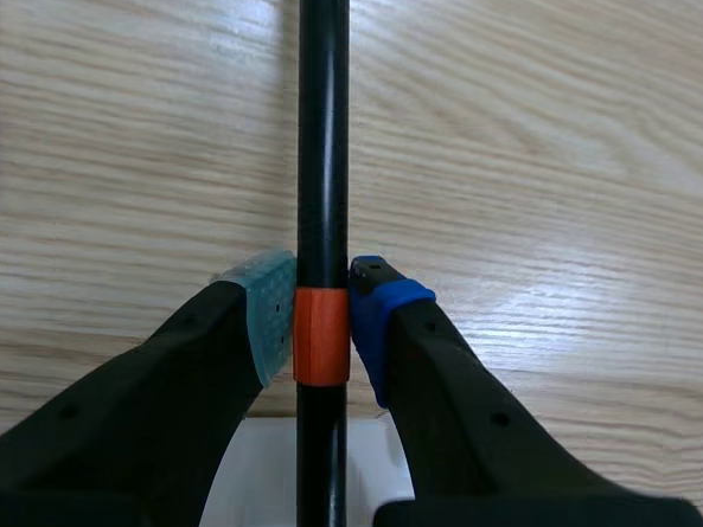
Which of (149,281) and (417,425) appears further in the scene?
(149,281)

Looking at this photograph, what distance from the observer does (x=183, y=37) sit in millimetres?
125

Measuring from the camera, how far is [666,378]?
19.8 cm

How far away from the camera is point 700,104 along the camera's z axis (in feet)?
0.582

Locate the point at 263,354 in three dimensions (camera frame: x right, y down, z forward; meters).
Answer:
(-0.019, 0.020, 0.101)

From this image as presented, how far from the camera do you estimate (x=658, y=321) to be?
191 millimetres

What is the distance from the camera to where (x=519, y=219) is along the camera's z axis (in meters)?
0.164

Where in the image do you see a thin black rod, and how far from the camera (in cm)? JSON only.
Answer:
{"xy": [323, 153], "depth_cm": 10.7}

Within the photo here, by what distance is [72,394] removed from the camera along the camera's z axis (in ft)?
0.211

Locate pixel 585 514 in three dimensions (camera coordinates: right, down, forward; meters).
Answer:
(0.022, 0.023, 0.042)

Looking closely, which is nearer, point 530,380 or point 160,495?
point 160,495

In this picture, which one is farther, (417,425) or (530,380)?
(530,380)

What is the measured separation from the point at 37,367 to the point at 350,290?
92mm

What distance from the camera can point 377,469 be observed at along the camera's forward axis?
0.482 feet

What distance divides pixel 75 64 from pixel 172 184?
38 millimetres

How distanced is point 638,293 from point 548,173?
68 millimetres

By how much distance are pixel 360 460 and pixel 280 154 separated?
9.8 centimetres

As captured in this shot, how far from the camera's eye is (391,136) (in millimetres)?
146
